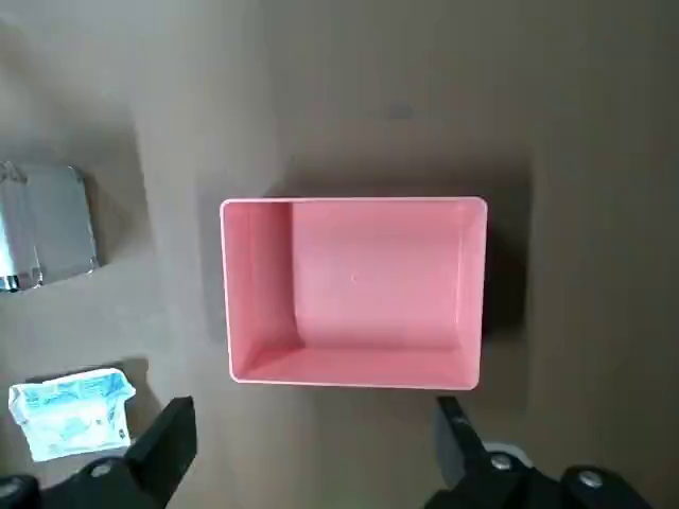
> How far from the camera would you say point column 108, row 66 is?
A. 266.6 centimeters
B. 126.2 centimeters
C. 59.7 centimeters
C
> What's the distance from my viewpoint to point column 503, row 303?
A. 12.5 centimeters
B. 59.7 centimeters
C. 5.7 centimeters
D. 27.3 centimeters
B
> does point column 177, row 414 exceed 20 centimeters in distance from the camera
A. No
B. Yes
A
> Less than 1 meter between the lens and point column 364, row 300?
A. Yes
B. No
A
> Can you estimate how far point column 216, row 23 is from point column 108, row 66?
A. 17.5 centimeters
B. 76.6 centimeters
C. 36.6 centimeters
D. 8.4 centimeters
A
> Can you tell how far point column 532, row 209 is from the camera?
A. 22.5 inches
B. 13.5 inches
A
